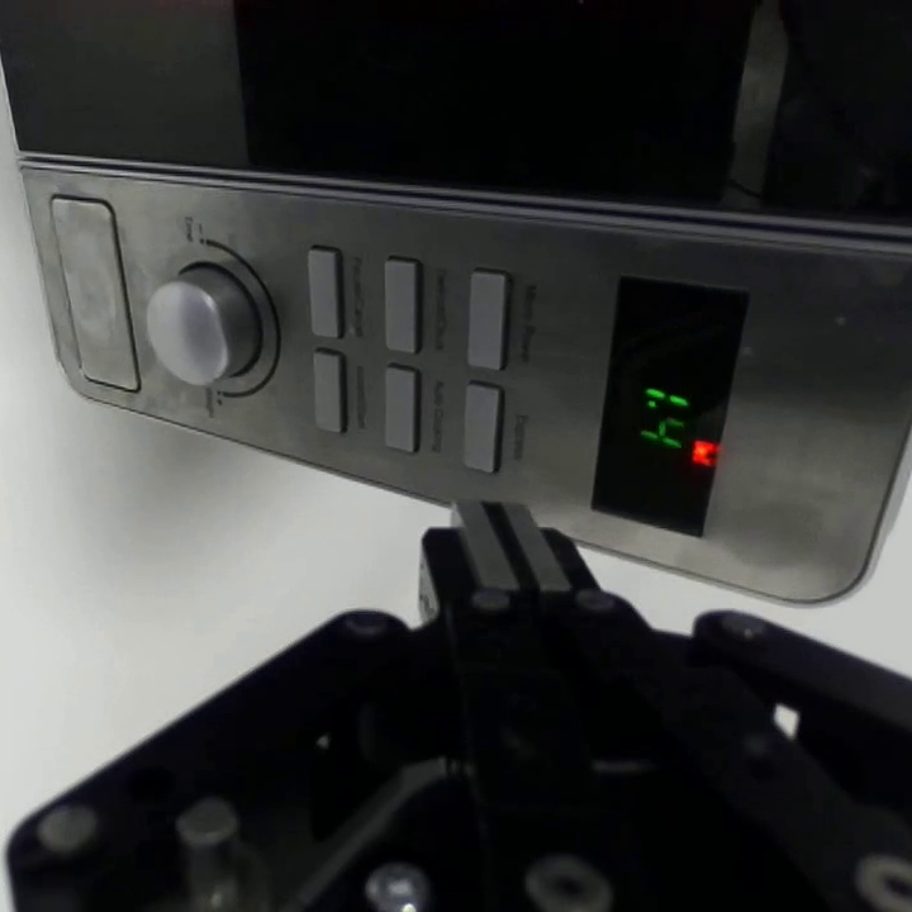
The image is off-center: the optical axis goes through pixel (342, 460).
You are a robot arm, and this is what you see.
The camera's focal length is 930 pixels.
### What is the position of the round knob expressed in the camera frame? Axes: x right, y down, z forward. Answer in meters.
[-0.035, -0.033, 0.237]

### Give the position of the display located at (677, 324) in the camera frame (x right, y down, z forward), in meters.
[0.063, -0.025, 0.173]

